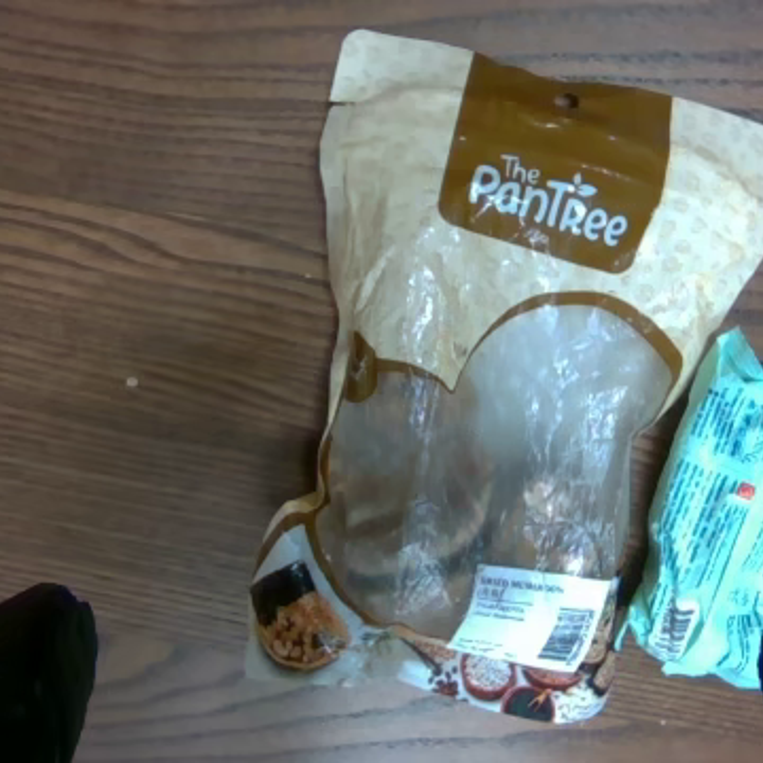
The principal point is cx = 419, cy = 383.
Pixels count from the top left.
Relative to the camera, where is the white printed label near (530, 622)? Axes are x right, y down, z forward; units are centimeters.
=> (3.8, 8.0, 23.0)
